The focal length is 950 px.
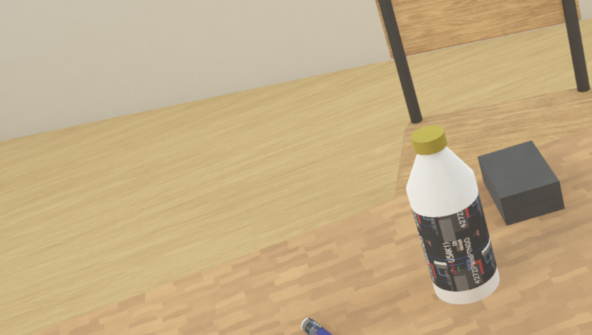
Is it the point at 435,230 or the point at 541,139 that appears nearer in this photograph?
the point at 435,230

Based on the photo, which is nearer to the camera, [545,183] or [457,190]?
[457,190]

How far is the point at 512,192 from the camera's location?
95.8 centimetres

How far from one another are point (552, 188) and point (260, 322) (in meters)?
0.322

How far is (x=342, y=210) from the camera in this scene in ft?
9.497

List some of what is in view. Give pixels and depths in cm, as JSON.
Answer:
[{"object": "bottle", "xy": [450, 220], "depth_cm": 84.0}, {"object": "block", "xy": [521, 183], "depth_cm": 96.7}]

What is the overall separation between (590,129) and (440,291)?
32.1cm

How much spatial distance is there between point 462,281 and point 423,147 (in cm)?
13.6

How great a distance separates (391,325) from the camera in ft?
2.914

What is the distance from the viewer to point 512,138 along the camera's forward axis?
203.2 centimetres

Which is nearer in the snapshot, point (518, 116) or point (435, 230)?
point (435, 230)

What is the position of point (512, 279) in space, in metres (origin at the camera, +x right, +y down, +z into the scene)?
(0.203, 0.105, 0.894)

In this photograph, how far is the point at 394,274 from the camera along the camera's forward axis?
0.956m

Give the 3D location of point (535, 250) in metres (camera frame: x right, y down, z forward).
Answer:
(0.232, 0.081, 0.921)

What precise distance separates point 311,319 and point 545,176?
0.280m

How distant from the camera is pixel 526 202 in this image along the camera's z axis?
3.147 feet

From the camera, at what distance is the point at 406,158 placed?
6.872 feet

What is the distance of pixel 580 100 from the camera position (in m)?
2.088
